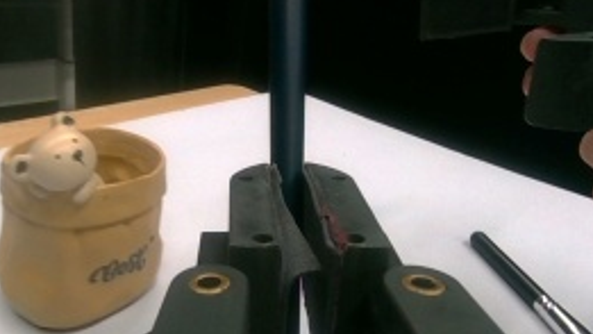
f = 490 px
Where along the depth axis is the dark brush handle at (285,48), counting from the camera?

About 9.1 cm.

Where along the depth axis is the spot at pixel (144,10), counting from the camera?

About 196.6 cm.

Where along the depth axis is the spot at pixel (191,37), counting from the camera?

About 167.0 cm.

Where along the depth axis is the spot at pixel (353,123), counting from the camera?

About 59.3 cm.

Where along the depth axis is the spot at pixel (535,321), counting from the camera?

About 30.9 cm.

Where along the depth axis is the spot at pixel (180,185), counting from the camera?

About 38.5 cm.

